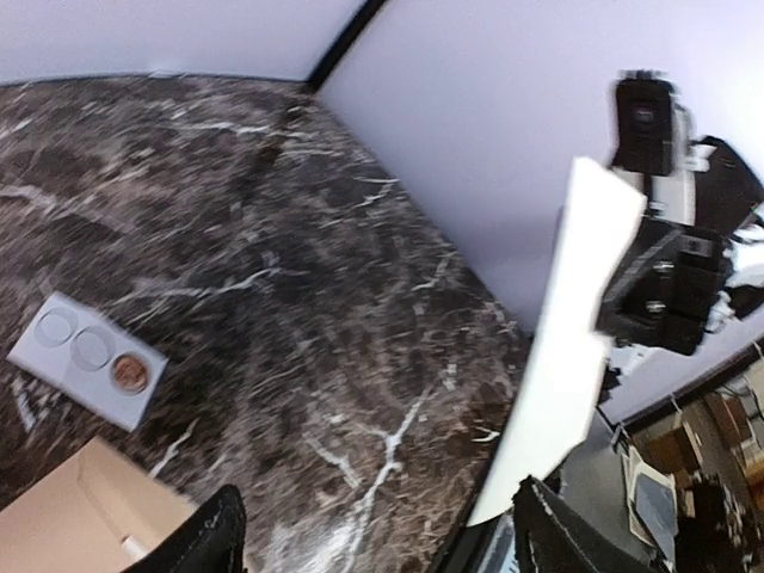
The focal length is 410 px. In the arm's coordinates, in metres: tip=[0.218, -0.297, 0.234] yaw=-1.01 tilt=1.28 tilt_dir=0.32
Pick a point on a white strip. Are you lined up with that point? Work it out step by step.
White strip: at (553, 411)
Spot straight below the gripper: (182, 551)
Error right in the picture ≈ 0.070 m
Error up in the picture ≈ 0.038 m
Picture right, in the arm's axes = (cos(yaw), sin(yaw)) = (cos(-1.01), sin(-1.01)) = (0.532, -0.847)
Picture up, in the arm's axes = (-sin(yaw), cos(yaw)) = (0.847, 0.532)
Move = error right * picture right + error up * picture up = 0.070 * (0.532, -0.847) + 0.038 * (0.847, 0.532) = (0.069, -0.039) m
Goal = tip + move = (0.218, -0.297) + (0.069, -0.039) = (0.287, -0.336) m
Length of the move = sqrt(0.069^2 + (-0.039)^2) = 0.079 m
Lined up (within 0.02 m)? 0.079 >= 0.02, so no
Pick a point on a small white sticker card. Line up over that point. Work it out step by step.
Small white sticker card: at (69, 345)
Spot straight below the gripper: (182, 551)
Error right in the picture ≈ -0.122 m
Error up in the picture ≈ 0.117 m
Picture right, in the arm's axes = (cos(yaw), sin(yaw)) = (cos(-1.01), sin(-1.01)) = (0.532, -0.847)
Picture up, in the arm's axes = (-sin(yaw), cos(yaw)) = (0.847, 0.532)
Move = error right * picture right + error up * picture up = -0.122 * (0.532, -0.847) + 0.117 * (0.847, 0.532) = (0.034, 0.166) m
Goal = tip + move = (0.218, -0.297) + (0.034, 0.166) = (0.252, -0.131) m
Length of the move = sqrt(0.034^2 + 0.166^2) = 0.169 m
Already lined up (within 0.02 m)? 0.169 >= 0.02, so no
